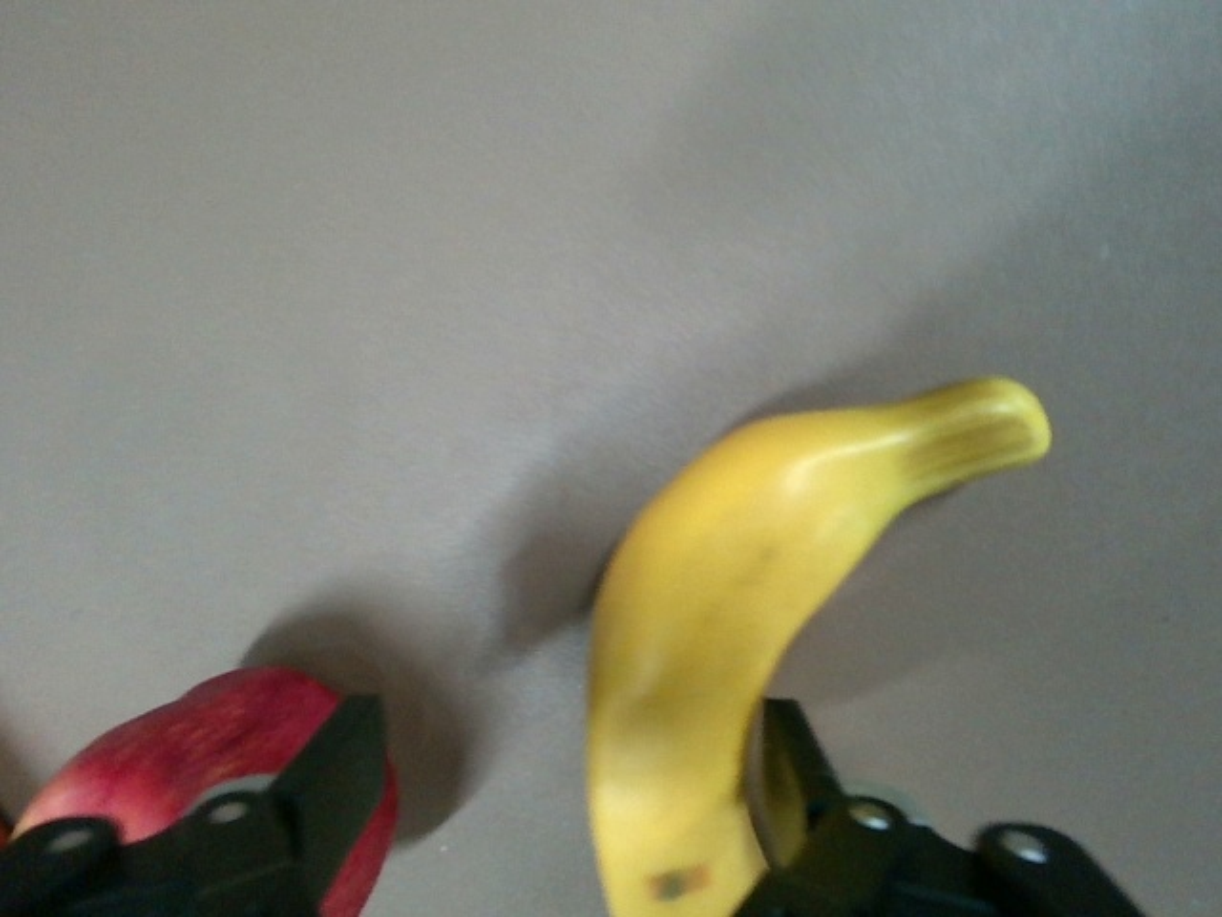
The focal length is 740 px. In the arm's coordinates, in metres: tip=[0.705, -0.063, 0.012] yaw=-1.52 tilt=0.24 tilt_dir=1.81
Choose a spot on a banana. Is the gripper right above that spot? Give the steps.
Banana: at (745, 610)
Going straight down, the gripper lands at: (589, 714)
Offset right in the image ≈ 0.040 m
Offset up in the image ≈ 0.041 m
Image right, in the arm's axes = (cos(yaw), sin(yaw)) = (cos(-1.52), sin(-1.52)) = (0.051, -0.999)
Image up, in the arm's axes = (-sin(yaw), cos(yaw)) = (0.999, 0.051)
Move = offset right × image right + offset up × image up = 0.040 × (0.051, -0.999) + 0.041 × (0.999, 0.051) = (0.043, -0.038) m
New position = tip + move = (0.705, -0.063) + (0.043, -0.038) = (0.748, -0.101) m
Distance to move = √(0.043² + (-0.038)²) = 0.057 m
Lined up (within 0.02 m)? 0.057 ≥ 0.02, so no
